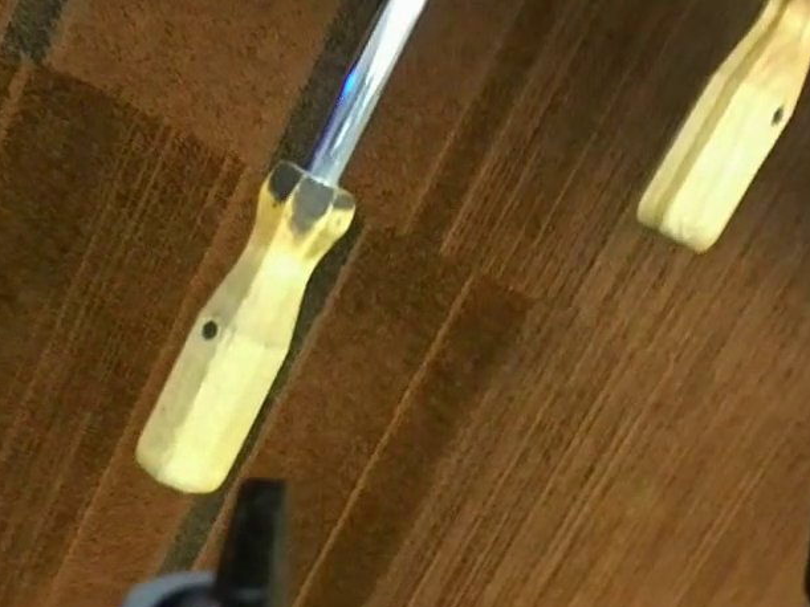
[request] Where would the wooden handle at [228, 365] land, bottom or top, once the image is given a quarter-turn counterclockwise?
a) bottom
b) top
[reply] a) bottom
[request] If the wooden handle gets towed away from the middle of the image, which side goes last, left or right?
a) left
b) right
[reply] b) right
